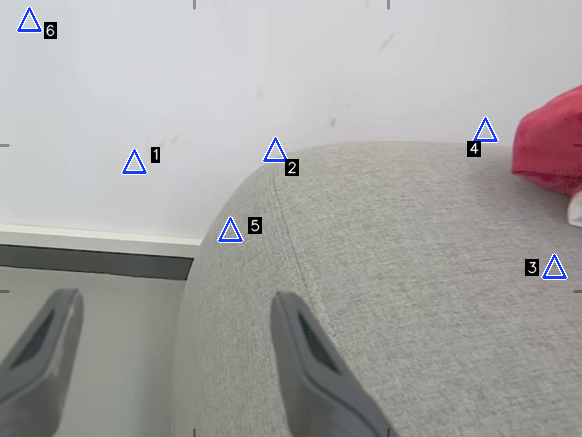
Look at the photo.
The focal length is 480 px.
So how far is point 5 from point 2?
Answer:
30.8 cm.
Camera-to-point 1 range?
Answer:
56.8 cm.
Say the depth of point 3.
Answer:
22.5 cm.
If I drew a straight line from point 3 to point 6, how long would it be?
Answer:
49.0 cm.
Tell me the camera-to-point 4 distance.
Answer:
64.2 cm.
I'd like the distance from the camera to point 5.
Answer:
30.4 cm.
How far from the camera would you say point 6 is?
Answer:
45.8 cm.
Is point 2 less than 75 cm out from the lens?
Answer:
Yes.
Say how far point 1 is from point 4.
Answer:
42.1 cm.
